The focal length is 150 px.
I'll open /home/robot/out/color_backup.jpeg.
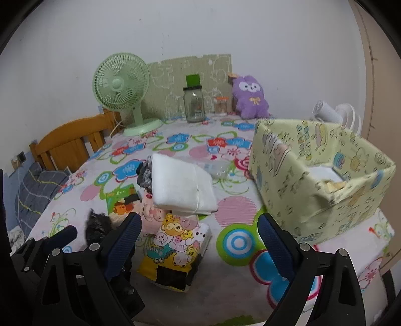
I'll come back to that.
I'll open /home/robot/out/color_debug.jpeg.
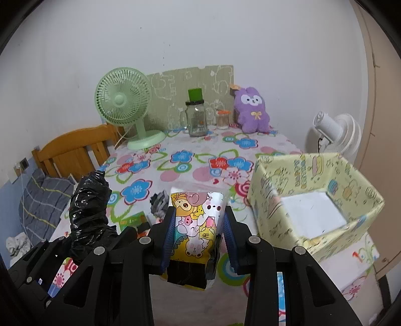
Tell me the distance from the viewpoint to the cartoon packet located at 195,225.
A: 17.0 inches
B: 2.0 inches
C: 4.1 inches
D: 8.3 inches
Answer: C
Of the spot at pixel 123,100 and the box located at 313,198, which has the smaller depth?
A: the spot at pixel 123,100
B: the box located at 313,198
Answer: B
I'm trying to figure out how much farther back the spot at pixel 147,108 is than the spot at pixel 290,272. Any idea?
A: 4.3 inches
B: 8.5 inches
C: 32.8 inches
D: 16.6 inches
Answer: D
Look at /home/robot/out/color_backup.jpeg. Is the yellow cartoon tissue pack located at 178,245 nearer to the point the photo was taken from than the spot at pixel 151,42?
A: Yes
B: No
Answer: A
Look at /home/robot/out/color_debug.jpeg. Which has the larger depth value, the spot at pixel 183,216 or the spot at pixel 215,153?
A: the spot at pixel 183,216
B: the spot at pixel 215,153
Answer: B
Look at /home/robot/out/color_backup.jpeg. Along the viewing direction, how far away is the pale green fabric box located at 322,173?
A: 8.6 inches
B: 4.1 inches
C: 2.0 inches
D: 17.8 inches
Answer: A
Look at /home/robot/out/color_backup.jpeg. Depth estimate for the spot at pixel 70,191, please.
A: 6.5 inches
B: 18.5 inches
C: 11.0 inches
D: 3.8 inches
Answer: C
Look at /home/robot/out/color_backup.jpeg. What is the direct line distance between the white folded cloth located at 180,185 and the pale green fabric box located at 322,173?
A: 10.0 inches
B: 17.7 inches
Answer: A
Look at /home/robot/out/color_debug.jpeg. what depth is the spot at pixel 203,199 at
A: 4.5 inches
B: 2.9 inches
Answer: A
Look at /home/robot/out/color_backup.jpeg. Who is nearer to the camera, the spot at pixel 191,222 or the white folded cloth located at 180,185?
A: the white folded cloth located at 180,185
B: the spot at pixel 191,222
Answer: B
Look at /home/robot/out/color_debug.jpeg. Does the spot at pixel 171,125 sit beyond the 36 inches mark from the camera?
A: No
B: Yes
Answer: A
